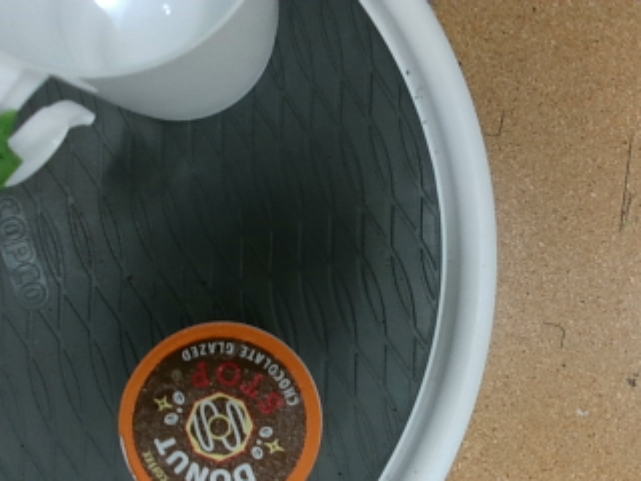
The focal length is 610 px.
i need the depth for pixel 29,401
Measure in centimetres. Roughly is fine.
20 centimetres

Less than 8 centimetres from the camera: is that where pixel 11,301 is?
no

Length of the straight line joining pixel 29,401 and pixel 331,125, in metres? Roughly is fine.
0.13 metres

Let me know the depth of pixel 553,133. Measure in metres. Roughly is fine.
0.39 metres

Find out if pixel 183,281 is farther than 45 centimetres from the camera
no

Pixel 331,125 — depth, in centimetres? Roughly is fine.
20 centimetres

